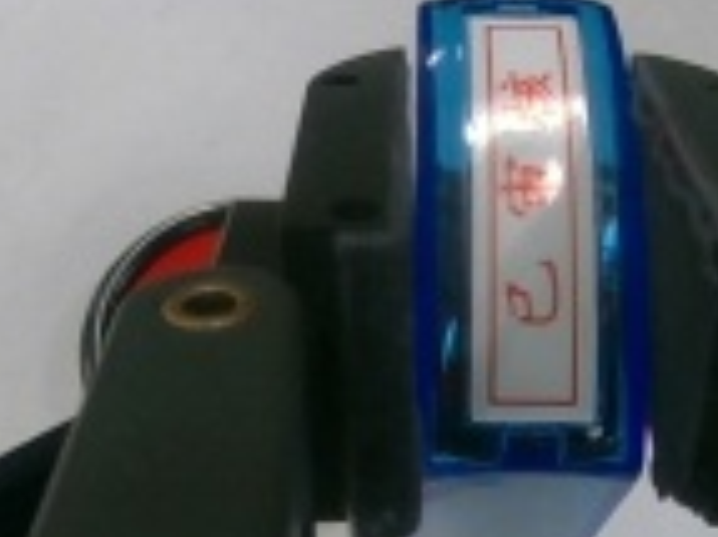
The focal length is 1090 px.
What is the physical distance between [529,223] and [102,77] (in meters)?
0.198

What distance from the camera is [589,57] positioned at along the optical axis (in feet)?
0.355

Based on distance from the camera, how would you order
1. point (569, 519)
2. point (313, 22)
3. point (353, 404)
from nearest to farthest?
point (353, 404) < point (569, 519) < point (313, 22)

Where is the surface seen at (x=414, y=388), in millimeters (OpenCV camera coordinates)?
(5, 10, 92)

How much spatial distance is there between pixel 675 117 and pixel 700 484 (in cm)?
3.4

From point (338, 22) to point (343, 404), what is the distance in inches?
8.40

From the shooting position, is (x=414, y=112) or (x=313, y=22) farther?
(x=313, y=22)

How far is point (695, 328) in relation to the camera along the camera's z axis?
89mm

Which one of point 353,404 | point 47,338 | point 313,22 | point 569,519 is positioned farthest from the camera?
point 313,22

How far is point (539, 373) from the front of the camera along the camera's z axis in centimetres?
10.1

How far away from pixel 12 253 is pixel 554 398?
0.592ft

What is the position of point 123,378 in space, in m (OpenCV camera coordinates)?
(-0.015, 0.007, 0.073)

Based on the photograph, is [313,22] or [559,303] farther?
[313,22]

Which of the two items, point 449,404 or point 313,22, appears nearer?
point 449,404

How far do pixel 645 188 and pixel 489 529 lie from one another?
0.132 feet

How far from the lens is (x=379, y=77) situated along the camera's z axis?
0.361 ft

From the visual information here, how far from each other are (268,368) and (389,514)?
0.029 m

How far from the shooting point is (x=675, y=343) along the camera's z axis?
0.095 meters

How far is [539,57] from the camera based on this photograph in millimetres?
108

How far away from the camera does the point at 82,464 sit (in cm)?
6.6

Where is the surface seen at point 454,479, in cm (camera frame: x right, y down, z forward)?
(0.9, 2.0, 10.3)

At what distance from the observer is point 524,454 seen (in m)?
0.101

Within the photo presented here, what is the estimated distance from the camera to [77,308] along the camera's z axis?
9.70 inches
